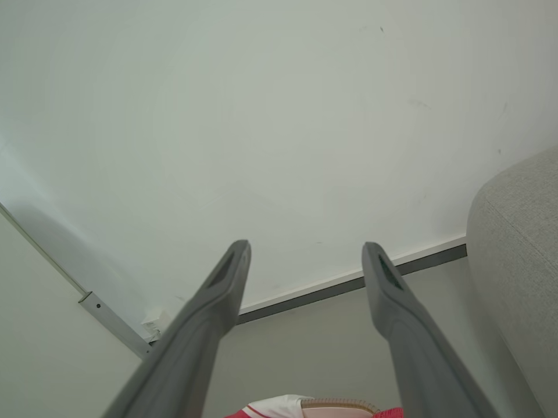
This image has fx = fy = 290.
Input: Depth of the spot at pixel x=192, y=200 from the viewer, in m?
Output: 0.821 meters.
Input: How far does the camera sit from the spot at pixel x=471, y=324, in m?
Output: 0.557 meters.
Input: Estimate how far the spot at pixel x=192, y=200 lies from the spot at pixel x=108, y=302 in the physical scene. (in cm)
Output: 61.1 centimeters.
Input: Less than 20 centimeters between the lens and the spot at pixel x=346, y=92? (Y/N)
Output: N.
